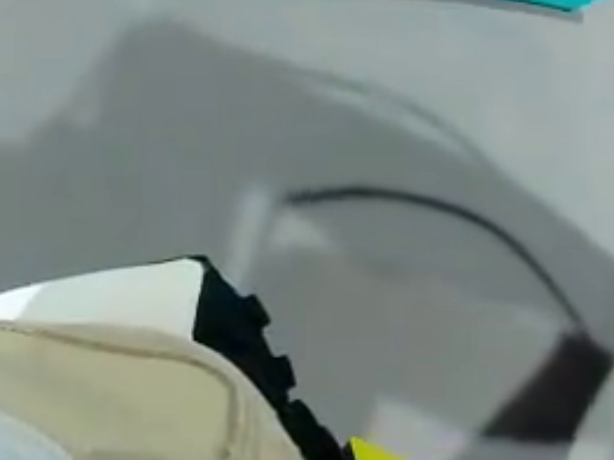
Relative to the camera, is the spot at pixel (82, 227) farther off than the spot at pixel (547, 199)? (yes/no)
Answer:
No.
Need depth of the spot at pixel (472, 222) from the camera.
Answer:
About 37.5 centimeters.
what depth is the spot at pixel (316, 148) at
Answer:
About 33.8 centimeters.
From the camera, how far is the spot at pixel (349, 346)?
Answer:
About 33.2 centimeters.
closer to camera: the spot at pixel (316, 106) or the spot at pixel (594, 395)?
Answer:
The spot at pixel (316, 106).
